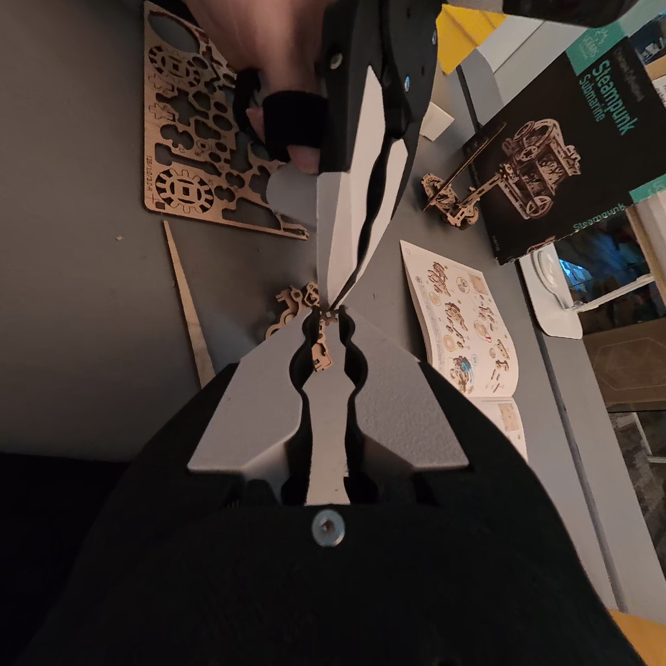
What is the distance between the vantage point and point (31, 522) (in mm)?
90

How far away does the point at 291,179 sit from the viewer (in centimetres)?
14.6

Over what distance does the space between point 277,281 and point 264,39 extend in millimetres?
115

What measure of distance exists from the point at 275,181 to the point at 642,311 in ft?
12.584

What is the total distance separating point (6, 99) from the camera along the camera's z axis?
134 mm

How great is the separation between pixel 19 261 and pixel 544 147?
0.476 meters

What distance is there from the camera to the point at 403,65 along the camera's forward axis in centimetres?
12.7

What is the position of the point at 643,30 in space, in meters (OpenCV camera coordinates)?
(2.546, -2.481, 2.290)

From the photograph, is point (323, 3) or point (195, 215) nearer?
point (323, 3)

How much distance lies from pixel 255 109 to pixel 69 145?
9.8 cm

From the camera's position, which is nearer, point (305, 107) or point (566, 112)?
point (305, 107)

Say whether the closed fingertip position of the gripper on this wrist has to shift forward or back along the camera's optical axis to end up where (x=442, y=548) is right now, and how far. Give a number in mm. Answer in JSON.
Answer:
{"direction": "back", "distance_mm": 106}

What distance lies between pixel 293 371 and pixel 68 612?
0.215 ft

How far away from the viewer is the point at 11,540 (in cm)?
8.6

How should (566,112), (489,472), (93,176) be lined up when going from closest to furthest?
1. (489,472)
2. (93,176)
3. (566,112)

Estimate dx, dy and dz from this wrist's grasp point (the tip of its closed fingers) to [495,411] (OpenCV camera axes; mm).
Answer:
(160, 90, 120)

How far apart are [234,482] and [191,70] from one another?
26.2 cm

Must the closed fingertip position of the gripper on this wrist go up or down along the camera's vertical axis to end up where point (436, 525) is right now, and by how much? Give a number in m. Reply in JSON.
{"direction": "down", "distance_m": 0.048}

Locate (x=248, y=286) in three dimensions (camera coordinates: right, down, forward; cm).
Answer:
(-5.3, -2.9, 17.4)

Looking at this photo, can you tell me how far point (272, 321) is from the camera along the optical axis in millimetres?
177

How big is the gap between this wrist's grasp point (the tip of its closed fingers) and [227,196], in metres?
0.107

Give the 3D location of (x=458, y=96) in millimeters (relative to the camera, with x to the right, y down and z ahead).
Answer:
(213, -400, 474)

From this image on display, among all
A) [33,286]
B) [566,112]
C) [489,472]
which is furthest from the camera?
[566,112]

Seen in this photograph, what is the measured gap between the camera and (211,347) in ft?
0.501

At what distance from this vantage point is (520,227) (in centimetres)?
35.1

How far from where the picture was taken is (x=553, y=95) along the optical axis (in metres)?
0.322

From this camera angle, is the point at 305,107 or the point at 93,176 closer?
the point at 305,107
